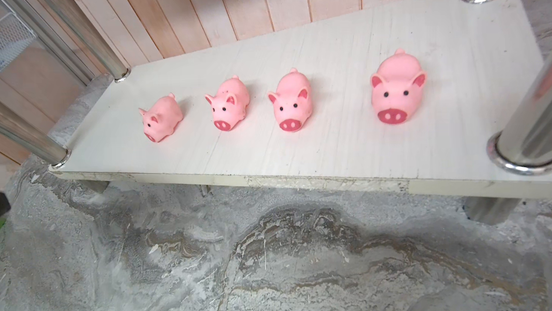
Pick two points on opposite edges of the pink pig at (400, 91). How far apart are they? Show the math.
Real size ~ 3.7 cm
Edges: (378, 69), (417, 108)
Size in pixels = sqrt((417 - 378)**2 + (108 - 69)**2) = 55 px
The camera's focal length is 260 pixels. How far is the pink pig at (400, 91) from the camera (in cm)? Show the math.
Distance from the camera = focal length * real size / size in pixels = 260 * 3.7 / 55 = 17.5 cm
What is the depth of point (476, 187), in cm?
14.9
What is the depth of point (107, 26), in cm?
59.9
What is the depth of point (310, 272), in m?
0.217
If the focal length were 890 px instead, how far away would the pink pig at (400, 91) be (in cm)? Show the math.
Distance from the camera = focal length * real size / size in pixels = 890 * 3.7 / 55 = 59.9 cm
